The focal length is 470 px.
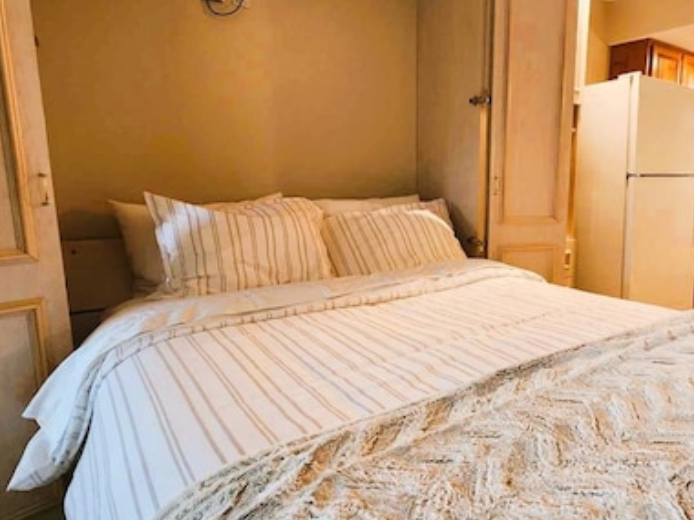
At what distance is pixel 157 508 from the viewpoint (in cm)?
68

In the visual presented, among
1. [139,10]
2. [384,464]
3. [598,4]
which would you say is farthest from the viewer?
[598,4]

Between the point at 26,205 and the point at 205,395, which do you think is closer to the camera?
the point at 205,395

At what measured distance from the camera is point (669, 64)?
3082mm

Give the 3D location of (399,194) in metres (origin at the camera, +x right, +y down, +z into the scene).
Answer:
(0.31, -0.37, 2.61)

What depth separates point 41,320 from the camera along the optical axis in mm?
1491

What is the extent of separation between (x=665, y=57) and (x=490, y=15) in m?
1.98

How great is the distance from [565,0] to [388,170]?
3.95 ft

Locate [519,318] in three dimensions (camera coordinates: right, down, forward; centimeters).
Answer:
(50, 17, 130)

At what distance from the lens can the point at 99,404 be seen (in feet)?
3.65

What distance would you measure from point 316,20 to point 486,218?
123 centimetres

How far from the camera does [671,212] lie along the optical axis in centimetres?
271

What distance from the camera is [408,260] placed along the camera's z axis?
1.89 m

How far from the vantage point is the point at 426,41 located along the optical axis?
8.11ft

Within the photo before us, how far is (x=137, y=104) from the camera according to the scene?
2001 millimetres

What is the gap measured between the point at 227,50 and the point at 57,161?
30.4 inches

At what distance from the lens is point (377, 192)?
8.34 ft

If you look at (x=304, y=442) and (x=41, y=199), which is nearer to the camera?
(x=304, y=442)

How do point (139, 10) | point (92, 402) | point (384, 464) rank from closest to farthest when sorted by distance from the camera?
point (384, 464) < point (92, 402) < point (139, 10)

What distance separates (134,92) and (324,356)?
4.74 ft

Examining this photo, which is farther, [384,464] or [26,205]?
[26,205]

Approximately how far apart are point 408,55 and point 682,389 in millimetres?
2221

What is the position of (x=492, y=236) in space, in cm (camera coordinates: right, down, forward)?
(72, -12, 222)
